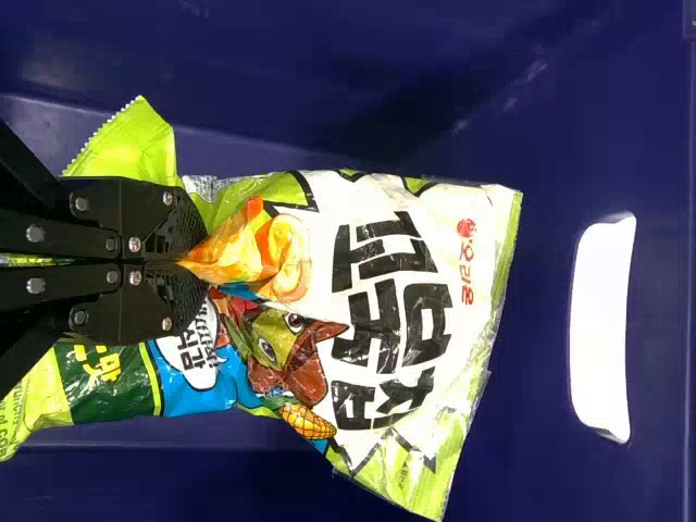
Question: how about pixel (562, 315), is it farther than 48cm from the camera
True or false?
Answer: false

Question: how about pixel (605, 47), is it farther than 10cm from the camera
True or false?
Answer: true

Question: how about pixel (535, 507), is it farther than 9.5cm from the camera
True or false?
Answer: true

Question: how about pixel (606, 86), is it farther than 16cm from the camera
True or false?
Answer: true

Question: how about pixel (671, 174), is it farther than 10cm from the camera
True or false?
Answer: true

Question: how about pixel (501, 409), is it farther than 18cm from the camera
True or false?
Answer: true

